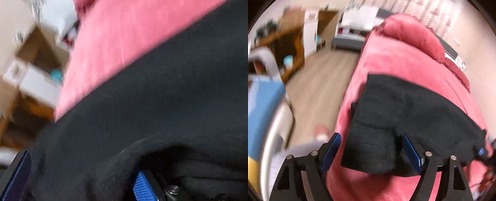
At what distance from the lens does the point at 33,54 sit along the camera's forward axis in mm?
1817

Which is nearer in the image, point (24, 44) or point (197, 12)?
point (197, 12)

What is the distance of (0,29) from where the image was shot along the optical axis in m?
1.846

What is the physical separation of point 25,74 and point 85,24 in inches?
39.69

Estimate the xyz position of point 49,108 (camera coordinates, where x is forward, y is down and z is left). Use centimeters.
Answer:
(148.4, 6.5, 62.9)

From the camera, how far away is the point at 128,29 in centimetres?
37.3

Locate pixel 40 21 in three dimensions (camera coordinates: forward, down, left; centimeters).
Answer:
(183.3, -92.3, 90.8)

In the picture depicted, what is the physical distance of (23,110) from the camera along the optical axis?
1.295 m

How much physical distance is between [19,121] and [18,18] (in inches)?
51.35

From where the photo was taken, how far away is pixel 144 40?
300 mm

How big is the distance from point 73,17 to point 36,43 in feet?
2.117

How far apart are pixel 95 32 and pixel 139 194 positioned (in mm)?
562

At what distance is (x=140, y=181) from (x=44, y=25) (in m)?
2.262

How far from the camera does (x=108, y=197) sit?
0.100 meters

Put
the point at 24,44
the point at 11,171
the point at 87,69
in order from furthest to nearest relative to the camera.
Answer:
1. the point at 24,44
2. the point at 87,69
3. the point at 11,171

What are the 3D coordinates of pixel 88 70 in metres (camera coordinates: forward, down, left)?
(0.438, -0.073, 0.084)

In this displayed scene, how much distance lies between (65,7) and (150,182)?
201.0cm

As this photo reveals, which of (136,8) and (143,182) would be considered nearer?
(143,182)

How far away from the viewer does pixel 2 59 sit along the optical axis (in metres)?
1.758

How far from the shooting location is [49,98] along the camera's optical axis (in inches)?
61.86

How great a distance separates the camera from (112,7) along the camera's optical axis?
0.546m

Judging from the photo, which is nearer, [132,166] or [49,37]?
[132,166]

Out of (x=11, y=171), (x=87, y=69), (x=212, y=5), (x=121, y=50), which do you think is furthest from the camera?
(x=87, y=69)
